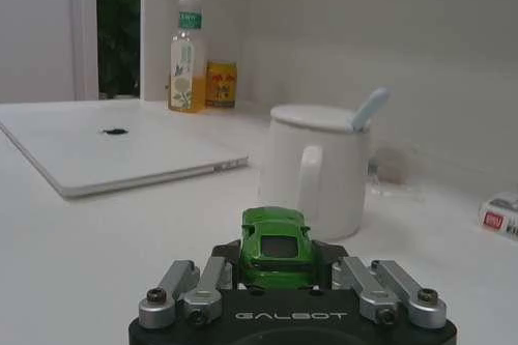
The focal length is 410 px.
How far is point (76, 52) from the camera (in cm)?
202.3
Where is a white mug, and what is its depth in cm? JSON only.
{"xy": [314, 171], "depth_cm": 28.3}
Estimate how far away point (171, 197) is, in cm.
38.4
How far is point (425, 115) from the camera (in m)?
0.606
